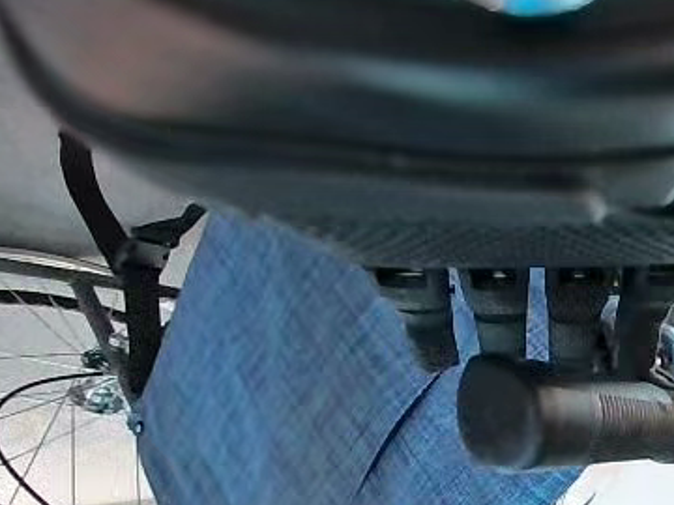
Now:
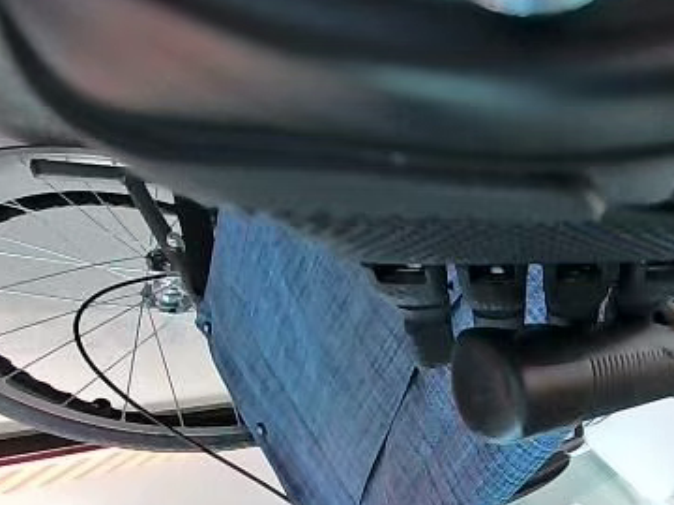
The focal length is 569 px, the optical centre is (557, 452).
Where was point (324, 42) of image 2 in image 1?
on the gripper
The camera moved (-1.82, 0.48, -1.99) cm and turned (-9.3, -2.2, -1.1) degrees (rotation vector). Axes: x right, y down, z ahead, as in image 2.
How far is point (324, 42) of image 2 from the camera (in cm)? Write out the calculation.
In image 1: it moves with the camera, so can't triangulate
Depth ≈ 4.2 cm
